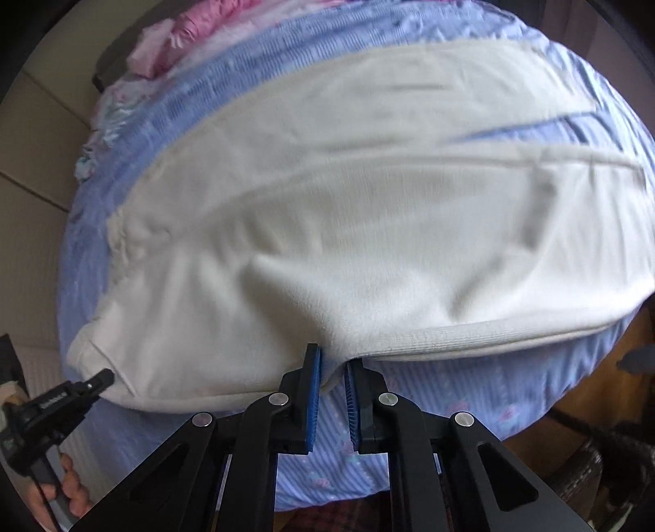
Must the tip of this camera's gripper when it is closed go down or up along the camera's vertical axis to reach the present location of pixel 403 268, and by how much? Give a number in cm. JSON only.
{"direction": "up", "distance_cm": 4.6}

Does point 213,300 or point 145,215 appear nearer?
point 213,300

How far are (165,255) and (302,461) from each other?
0.279 metres

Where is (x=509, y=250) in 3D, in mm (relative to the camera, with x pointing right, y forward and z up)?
(153, 175, 26)

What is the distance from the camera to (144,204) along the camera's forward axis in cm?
28.5

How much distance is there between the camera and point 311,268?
8.13 inches

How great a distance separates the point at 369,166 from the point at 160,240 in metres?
0.269

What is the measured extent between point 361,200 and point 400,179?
0.042 metres

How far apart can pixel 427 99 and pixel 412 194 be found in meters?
0.158

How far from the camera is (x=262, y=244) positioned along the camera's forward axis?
22.3 centimetres

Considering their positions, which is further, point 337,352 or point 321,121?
point 321,121

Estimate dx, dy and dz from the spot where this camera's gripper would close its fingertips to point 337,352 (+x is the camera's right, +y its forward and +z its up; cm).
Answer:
(0.2, -1.4, 0.2)

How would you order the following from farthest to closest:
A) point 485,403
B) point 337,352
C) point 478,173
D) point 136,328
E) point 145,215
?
1. point 145,215
2. point 136,328
3. point 478,173
4. point 485,403
5. point 337,352

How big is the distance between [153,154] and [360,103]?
369 mm

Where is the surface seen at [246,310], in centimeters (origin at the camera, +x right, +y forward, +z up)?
(-7.4, 20.9, -2.6)

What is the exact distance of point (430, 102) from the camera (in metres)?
0.229

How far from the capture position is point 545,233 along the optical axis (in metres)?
0.164

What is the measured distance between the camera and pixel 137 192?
0.292m

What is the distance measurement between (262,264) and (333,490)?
9.32 inches

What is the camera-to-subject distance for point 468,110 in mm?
217

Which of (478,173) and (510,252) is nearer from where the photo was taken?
(510,252)

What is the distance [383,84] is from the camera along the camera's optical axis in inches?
9.71

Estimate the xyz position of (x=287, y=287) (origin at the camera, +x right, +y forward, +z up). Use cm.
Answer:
(-3.5, 20.0, -0.5)

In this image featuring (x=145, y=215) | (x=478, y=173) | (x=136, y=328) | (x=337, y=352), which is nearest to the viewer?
(x=337, y=352)

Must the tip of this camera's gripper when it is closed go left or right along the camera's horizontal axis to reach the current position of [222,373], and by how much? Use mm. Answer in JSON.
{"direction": "left", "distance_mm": 95}

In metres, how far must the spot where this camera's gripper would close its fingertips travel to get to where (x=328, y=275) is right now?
0.082

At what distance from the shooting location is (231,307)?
0.702ft
